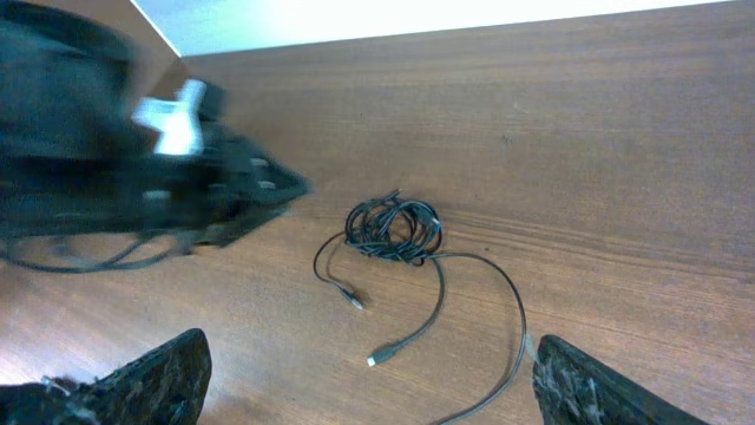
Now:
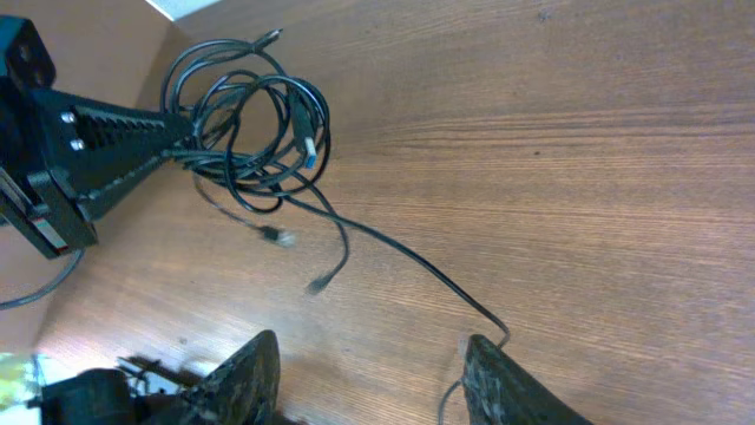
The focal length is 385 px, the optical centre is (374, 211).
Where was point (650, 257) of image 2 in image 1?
hidden
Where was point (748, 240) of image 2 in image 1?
[634, 349]
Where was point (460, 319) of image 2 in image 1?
[402, 384]
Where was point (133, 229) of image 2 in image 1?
[92, 245]
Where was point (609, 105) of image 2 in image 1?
[547, 222]
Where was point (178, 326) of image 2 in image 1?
[119, 351]
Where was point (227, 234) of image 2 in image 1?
[193, 268]
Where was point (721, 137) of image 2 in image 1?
[623, 265]
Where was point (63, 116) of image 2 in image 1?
moved
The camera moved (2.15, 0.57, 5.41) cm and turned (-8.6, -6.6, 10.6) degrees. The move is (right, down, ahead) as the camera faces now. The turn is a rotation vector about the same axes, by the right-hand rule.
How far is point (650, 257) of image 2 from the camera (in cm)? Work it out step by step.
Match in image 1: hidden, so can't triangulate
Estimated depth ≈ 29.3 cm
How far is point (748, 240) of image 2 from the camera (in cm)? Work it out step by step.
Match in image 1: (634, 349)
Lens distortion: small
Corrected for the turn = (634, 349) rotated by (8.6, 6.6, -10.6) degrees = (711, 240)
Shift in x = 711 − 748 = -37 px
Pixels from centre = 711 − 374 = 337 px
Depth = (focal length × move right − pixels from centre × move ahead) / shift = (385 × 2.15 − 337 × 5.41) / (-37) = (827.75 − 1823.17) / (-37) = -995.42 / (-37) = 26.9 cm
